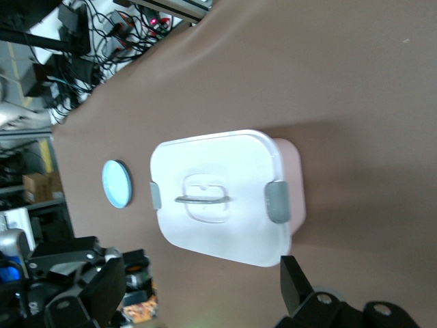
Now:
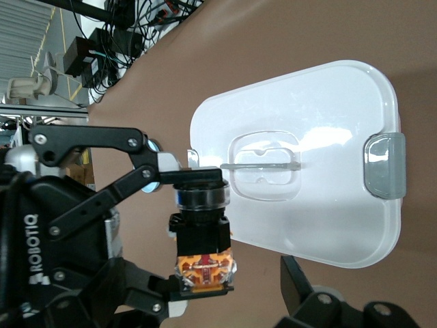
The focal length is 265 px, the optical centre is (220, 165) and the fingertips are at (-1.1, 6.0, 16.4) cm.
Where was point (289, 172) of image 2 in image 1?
[223, 203]
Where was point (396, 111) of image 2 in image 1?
[282, 167]
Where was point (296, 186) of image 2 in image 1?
[228, 213]
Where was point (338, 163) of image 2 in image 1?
[251, 199]
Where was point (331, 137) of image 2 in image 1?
[246, 181]
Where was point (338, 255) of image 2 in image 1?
[255, 259]
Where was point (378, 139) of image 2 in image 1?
[271, 186]
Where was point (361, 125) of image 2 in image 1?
[262, 175]
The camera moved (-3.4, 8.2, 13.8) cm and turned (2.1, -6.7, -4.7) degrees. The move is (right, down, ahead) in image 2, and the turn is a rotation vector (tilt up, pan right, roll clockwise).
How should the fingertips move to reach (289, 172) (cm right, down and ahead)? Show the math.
In image 1: (223, 203)
Lens distortion: small
Without the rotation = (223, 203) rotated by (-2.1, 6.7, 4.7) degrees = (251, 215)
Disparity in y = 215 - 172 = 43 px
Pixels from centre = 215 - 165 = 50 px
Depth = (focal length * move down - pixels from centre * move ahead) / disparity = (265 * 8.2 - 50 * 13.8) / 43 = (2173 - 690) / 43 = 1483 / 43 = 34.5 cm
Right of the camera = (x - centre x) * depth / focal length = (289 - 220) * 34.5 / 265 = 9.0 cm
Down from the camera = (y - centre y) * depth / focal length = (172 - 165) * 34.5 / 265 = 0.9 cm
From the fingertips = (right, down, depth) - fingertips = (9.0, 0.9, 34.5) - (-1.1, 6.0, 16.4) = (10.1, -5.1, 18.1) cm
Is that point where the fingertips would close? no
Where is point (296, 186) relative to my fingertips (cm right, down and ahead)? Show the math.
In image 1: (228, 213)
Lens distortion: small
Without the rotation = (228, 213) rotated by (-2.1, 6.7, 4.7) degrees = (255, 225)
Disparity in x = 255 - 296 = -41 px
Pixels from centre = 255 - 220 = 35 px
Depth = (focal length * move right - pixels from centre * move ahead) / disparity = (265 * (-3.4) - 35 * 13.8) / (-41) = (-901 - 483) / (-41) = -1384 / (-41) = 33.8 cm
Right of the camera = (x - centre x) * depth / focal length = (296 - 220) * 33.8 / 265 = 9.7 cm
Down from the camera = (y - centre y) * depth / focal length = (186 - 165) * 33.8 / 265 = 2.7 cm
From the fingertips = (right, down, depth) - fingertips = (9.7, 2.7, 33.8) - (-1.1, 6.0, 16.4) = (10.8, -3.3, 17.4) cm
Is that point where the fingertips would close? no
